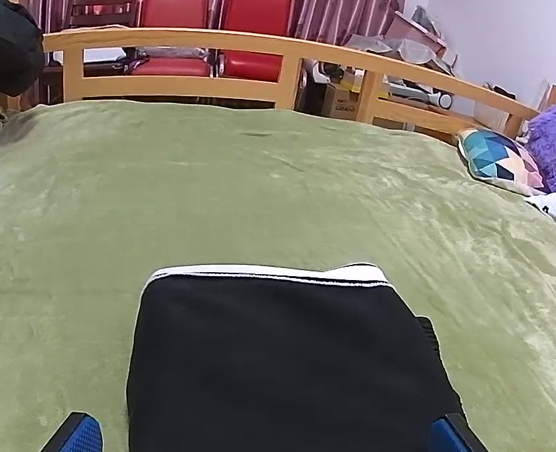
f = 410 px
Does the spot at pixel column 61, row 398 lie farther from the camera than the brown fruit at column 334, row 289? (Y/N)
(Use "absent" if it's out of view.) absent
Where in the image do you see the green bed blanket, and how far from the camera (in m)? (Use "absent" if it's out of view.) column 206, row 200, 0.719 meters
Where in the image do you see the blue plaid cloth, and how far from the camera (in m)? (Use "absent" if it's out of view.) absent
